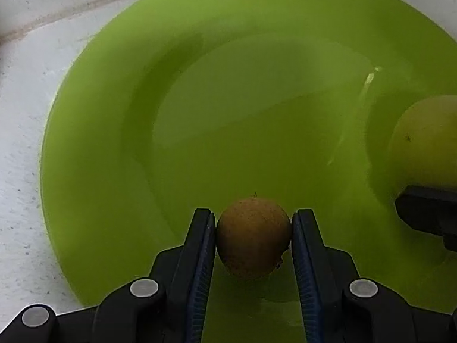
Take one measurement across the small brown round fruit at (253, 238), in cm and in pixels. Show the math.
Physical size ≈ 2.9 cm
Edge pixels: (251, 196), (256, 280)
Size in pixels = √((256 - 251)² + (280 - 196)²) = 84 px
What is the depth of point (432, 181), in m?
0.122
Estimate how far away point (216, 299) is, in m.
0.119
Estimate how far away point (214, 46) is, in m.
0.185
